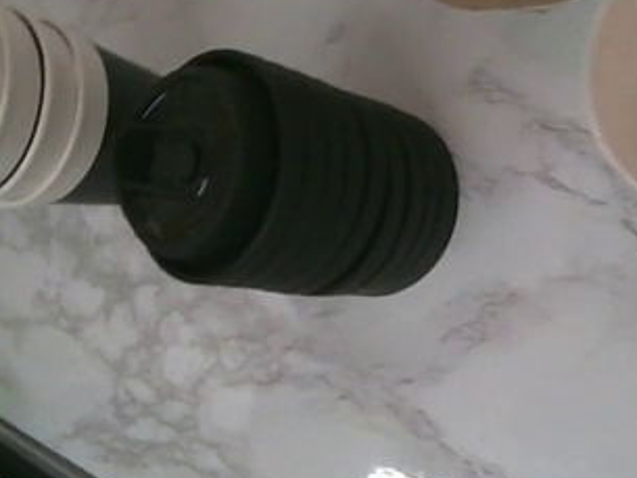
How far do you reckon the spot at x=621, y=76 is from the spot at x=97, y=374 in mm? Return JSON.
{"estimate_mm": 366}

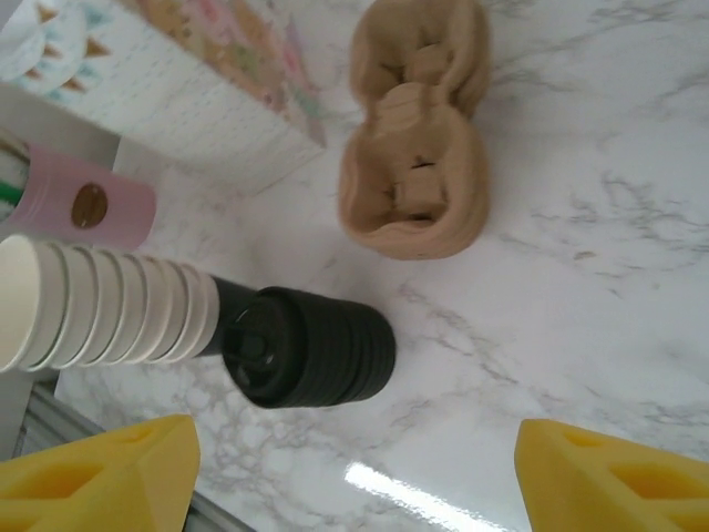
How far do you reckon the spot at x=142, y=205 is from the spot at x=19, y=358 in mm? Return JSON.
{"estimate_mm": 375}

